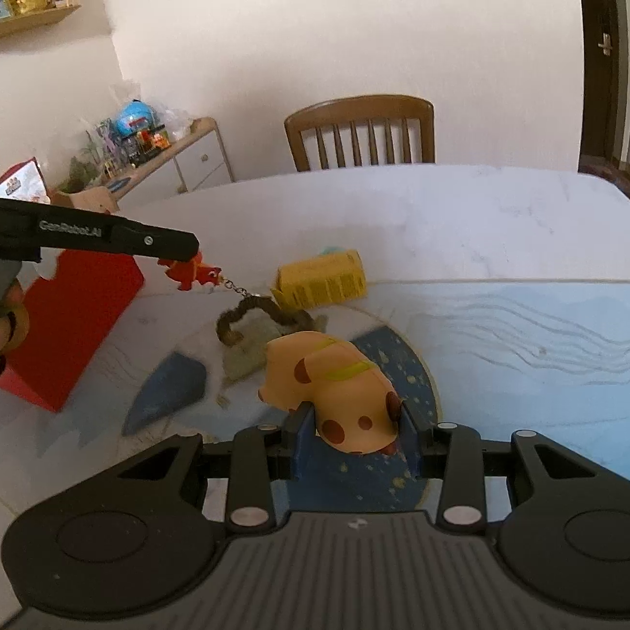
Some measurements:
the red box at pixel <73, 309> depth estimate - 29.0 centimeters.
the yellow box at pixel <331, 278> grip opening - 4.0 centimeters.
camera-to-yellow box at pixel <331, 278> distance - 28.9 centimeters.
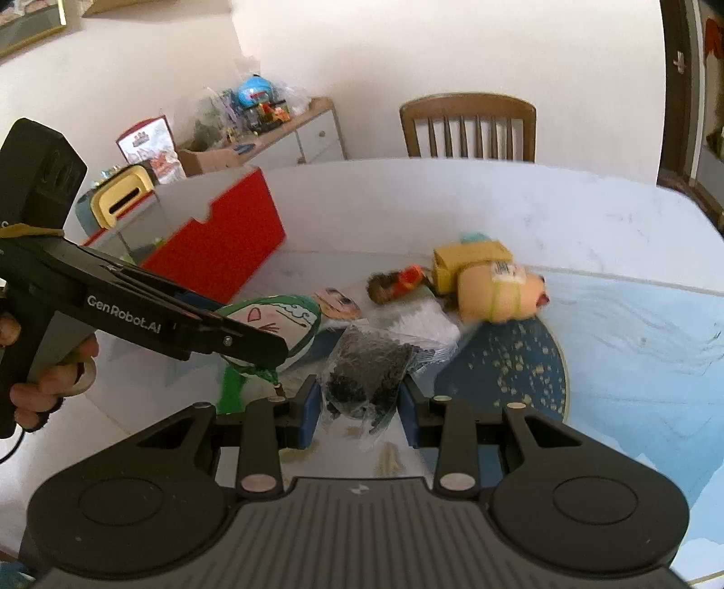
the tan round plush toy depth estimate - 24.1 centimeters.
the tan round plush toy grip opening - 4.7 centimeters.
